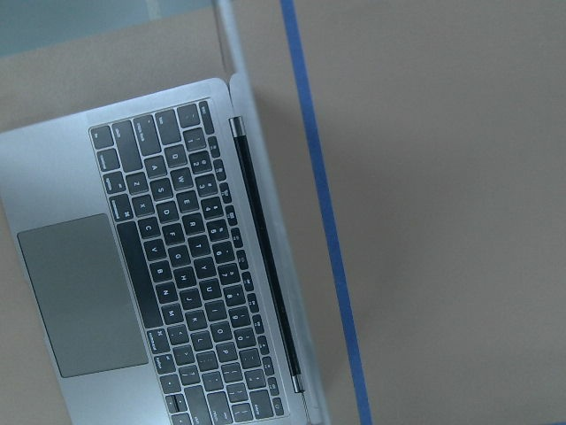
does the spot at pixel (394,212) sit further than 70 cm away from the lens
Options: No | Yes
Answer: No
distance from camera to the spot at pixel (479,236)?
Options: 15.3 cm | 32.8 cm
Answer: 32.8 cm
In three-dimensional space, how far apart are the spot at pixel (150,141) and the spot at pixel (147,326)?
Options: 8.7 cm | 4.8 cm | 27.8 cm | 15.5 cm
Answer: 15.5 cm
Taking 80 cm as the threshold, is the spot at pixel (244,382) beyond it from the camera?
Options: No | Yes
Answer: No
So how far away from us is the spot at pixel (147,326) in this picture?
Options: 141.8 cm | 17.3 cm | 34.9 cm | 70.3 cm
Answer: 34.9 cm
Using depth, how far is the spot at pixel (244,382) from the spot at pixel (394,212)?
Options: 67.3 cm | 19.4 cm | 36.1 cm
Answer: 19.4 cm
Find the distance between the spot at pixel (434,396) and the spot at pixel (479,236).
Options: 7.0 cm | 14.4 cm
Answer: 14.4 cm
